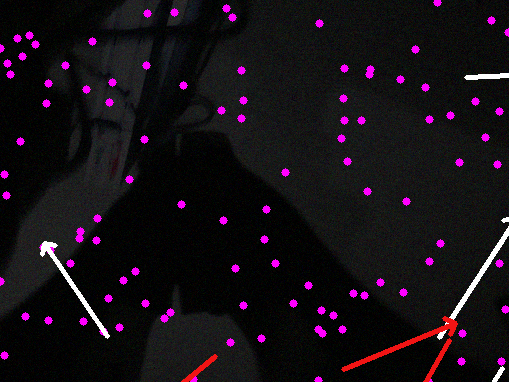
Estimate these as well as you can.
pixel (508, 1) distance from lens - 48.9 centimetres
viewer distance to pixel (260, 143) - 60.0 centimetres
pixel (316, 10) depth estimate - 49.3 centimetres
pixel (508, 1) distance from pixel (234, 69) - 30.5 centimetres
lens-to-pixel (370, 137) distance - 59.0 centimetres
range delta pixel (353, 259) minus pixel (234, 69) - 19.5 centimetres
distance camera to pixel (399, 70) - 53.6 centimetres
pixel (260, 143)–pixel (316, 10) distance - 18.7 centimetres
